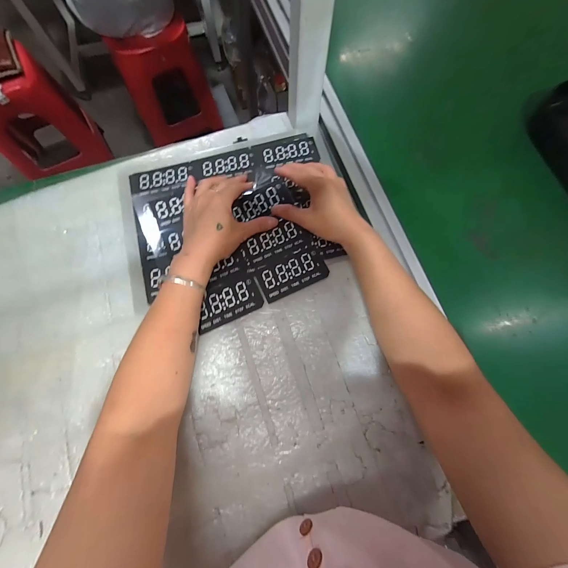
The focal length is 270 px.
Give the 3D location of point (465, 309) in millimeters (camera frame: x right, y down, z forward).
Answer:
(365, 51, 538)

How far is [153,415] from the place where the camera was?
25.4 centimetres

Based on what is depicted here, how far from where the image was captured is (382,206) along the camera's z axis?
0.40m

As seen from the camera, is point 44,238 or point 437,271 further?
point 437,271

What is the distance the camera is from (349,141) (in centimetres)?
43.5

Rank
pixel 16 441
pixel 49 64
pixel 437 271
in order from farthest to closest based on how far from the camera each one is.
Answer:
pixel 49 64
pixel 437 271
pixel 16 441

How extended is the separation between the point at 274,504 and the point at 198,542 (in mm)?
85

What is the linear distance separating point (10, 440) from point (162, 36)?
1.31m

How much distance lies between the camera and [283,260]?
0.36 meters

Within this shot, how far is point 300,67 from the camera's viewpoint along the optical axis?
1.155ft

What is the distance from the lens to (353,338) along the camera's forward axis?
33.5 centimetres

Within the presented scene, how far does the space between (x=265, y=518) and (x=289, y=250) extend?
305mm

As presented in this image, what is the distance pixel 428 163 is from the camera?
629 millimetres

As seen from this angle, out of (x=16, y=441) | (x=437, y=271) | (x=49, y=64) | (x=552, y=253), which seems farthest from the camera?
(x=49, y=64)

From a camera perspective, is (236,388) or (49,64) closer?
(236,388)

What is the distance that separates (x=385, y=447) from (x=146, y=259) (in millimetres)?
379

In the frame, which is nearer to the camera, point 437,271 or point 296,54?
point 296,54

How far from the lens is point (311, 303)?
1.146ft

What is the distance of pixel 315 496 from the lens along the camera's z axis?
284 mm

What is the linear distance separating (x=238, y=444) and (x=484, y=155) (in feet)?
2.11

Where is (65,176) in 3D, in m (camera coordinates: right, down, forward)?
(-0.338, -0.166, 0.413)

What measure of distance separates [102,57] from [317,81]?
2099 millimetres

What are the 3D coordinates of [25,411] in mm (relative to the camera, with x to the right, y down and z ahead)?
(-303, 149, 312)
